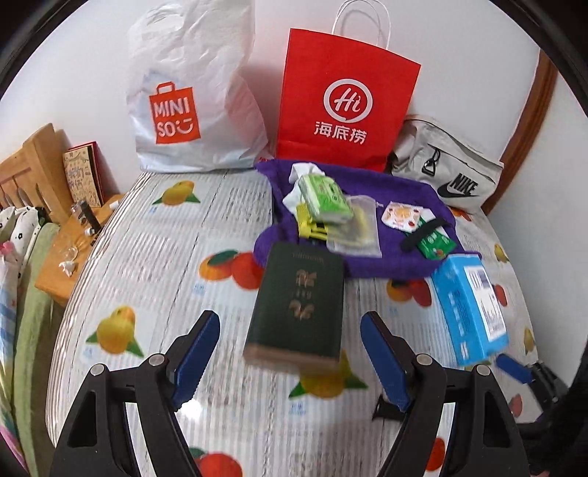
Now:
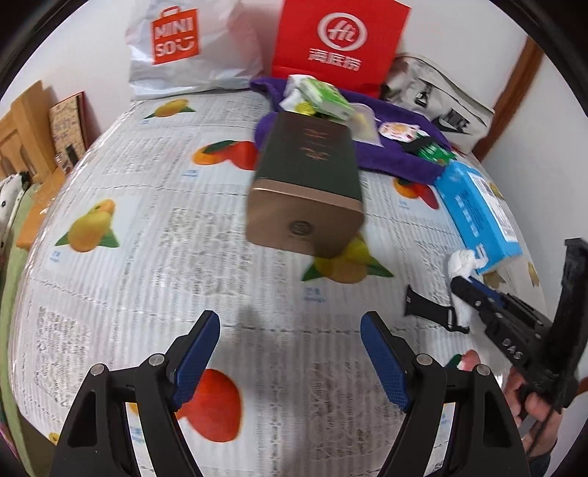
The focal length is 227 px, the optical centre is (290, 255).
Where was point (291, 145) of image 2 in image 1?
[281, 299]
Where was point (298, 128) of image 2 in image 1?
[291, 270]
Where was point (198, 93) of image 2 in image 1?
[204, 173]
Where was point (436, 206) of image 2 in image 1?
[428, 302]
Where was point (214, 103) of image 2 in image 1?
[218, 191]
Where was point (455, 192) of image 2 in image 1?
[448, 289]
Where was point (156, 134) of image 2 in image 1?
[164, 231]
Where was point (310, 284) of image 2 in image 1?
[295, 400]
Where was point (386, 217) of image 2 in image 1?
hidden
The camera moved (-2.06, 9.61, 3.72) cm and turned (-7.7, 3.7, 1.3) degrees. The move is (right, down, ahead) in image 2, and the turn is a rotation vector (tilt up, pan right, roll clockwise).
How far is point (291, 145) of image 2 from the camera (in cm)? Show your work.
In image 1: (281, 299)
Lens distortion: too large to triangulate
Depth by eye ≈ 15.8 cm
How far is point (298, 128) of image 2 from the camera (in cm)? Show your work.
In image 1: (291, 270)
Lens distortion: too large to triangulate
Depth by eye ≈ 17.4 cm
